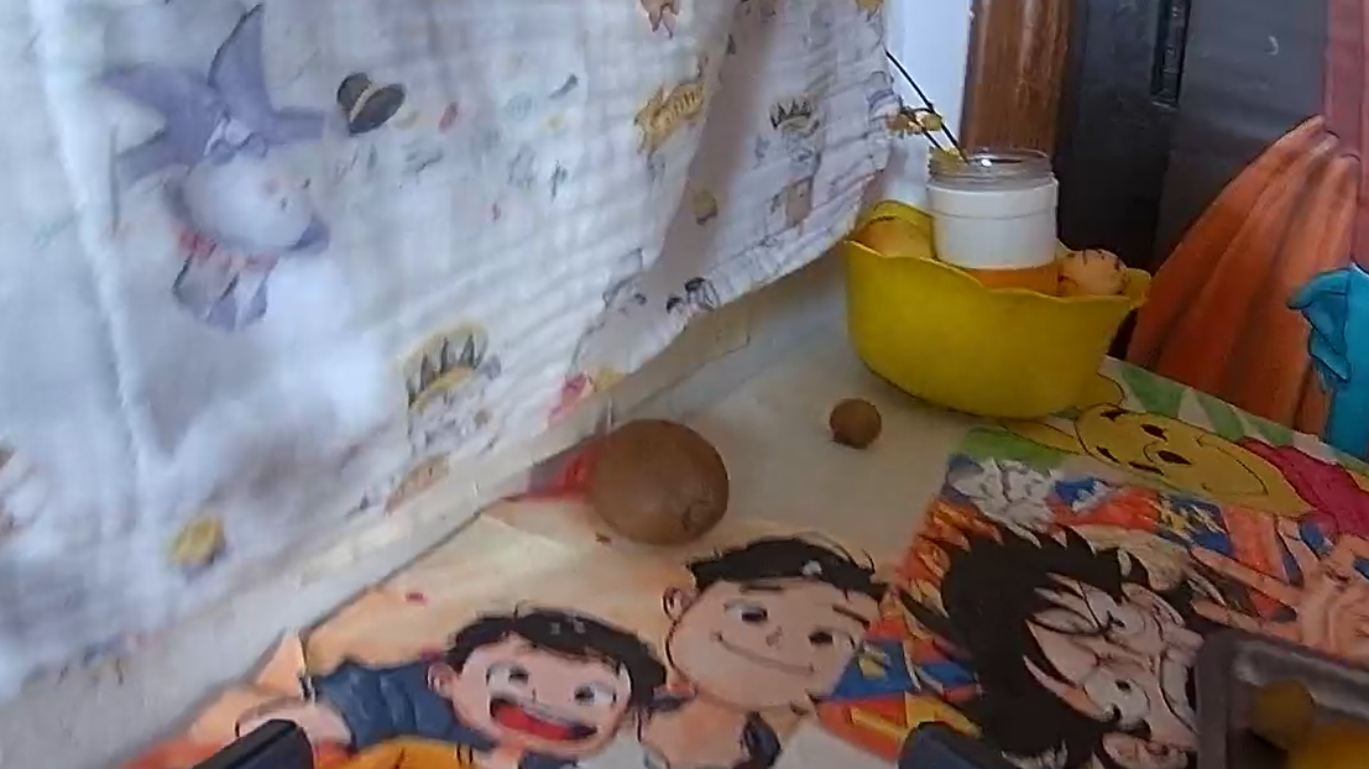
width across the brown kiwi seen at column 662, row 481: 5.9 cm
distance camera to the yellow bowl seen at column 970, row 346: 49.8 cm
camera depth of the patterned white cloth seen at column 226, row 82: 15.9 cm
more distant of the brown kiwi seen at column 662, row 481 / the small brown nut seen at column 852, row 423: the small brown nut
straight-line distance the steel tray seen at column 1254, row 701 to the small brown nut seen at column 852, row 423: 26.7 cm
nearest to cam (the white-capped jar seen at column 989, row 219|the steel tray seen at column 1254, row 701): the steel tray
